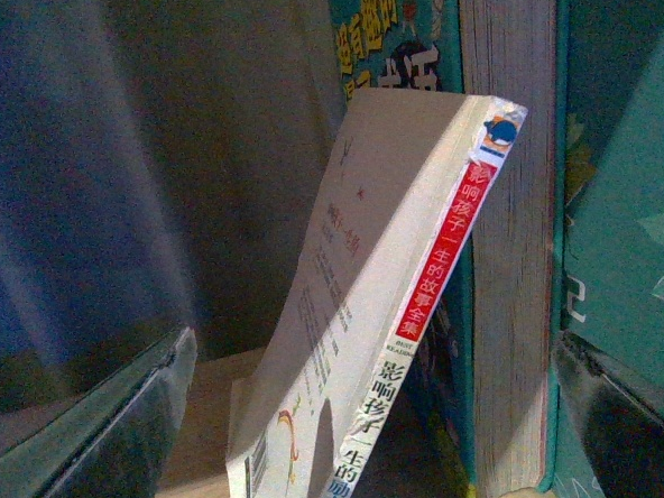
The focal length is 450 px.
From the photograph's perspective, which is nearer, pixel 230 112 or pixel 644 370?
pixel 644 370

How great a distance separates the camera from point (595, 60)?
129mm

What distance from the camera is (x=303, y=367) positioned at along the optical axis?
17.8 centimetres

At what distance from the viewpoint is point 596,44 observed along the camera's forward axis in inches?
5.01

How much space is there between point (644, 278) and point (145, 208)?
400 millimetres

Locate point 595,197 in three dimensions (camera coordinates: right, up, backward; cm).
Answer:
(8.4, 1.6, -14.2)

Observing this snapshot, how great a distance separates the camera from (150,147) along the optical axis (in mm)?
407

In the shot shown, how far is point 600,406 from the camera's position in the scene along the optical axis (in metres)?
0.085

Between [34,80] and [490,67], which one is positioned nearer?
[490,67]

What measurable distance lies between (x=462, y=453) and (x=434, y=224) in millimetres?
139

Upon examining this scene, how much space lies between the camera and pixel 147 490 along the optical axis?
0.273ft

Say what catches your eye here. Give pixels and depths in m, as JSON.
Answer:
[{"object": "paperback", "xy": [356, 346], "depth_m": 0.129}, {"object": "thicker teal-covered book", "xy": [513, 256], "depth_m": 0.159}]

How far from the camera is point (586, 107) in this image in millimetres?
136

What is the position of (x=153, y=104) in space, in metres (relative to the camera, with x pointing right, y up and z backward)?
(-0.159, 0.128, -0.397)

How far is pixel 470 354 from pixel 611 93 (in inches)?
3.90

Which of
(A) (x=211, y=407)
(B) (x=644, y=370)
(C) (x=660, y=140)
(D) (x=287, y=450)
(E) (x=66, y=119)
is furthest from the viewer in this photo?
(E) (x=66, y=119)

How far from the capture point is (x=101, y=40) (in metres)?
0.372

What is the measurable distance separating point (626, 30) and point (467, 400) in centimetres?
13.7
